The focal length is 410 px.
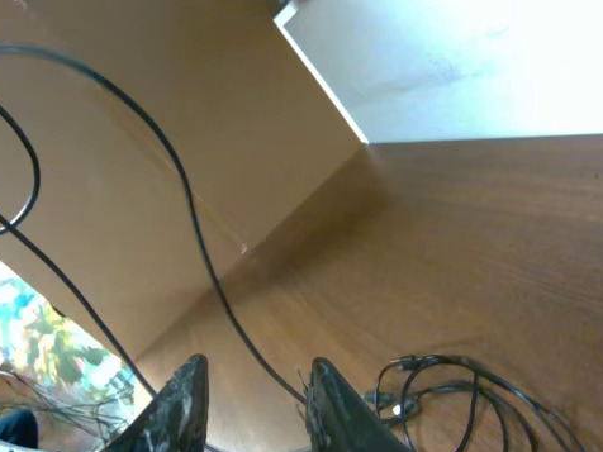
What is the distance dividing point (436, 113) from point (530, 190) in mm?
275

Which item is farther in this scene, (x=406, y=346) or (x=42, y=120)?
(x=42, y=120)

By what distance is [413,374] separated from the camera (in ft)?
1.470

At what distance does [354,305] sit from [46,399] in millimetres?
2294

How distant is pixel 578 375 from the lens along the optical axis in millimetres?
353

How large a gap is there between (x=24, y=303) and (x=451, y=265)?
238.9cm

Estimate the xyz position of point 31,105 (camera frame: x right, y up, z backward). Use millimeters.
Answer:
(-550, 245, -783)

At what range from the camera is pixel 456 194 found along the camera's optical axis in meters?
0.658

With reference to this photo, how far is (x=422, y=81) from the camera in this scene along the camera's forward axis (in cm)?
74.1

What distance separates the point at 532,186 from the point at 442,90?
0.246 m

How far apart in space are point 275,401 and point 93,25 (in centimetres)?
80.3

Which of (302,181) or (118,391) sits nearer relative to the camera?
(302,181)

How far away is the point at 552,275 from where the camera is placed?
440 millimetres

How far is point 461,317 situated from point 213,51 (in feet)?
2.507

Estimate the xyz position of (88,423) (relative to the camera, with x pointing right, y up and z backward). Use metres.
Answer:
(-1.198, -1.111, -2.190)

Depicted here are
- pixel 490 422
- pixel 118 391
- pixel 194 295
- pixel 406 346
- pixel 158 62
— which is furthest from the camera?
pixel 118 391

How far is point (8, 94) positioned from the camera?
766 millimetres

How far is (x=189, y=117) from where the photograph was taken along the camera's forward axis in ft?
2.997

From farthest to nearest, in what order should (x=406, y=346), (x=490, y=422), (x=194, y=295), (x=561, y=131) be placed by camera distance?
(x=194, y=295)
(x=561, y=131)
(x=406, y=346)
(x=490, y=422)

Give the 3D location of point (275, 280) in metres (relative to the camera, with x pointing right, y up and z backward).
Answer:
(-0.054, -0.109, -0.825)

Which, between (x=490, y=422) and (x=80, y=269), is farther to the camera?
(x=80, y=269)

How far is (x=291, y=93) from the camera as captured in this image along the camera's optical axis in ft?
3.284

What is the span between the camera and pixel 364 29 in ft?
2.475
